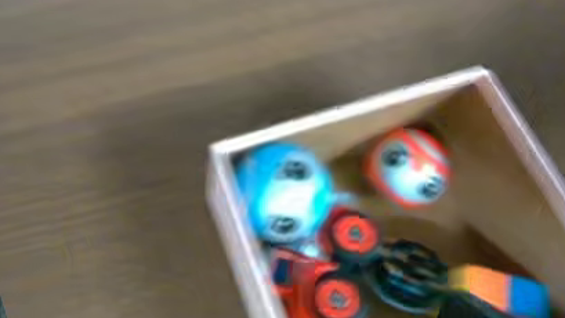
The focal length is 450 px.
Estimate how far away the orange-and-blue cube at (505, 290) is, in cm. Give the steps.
Actual span ≈ 6.2 cm
Edges: (459, 267), (549, 312)
Apparent span = √((549 − 459)² + (312 − 267)²) = 101 px
Distance from the camera = focal length × actual span ÷ apparent span = 450 × 6.2 ÷ 101 = 27.6 cm
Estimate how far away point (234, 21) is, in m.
0.422
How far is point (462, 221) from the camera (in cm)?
35.3
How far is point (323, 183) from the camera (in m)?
0.262
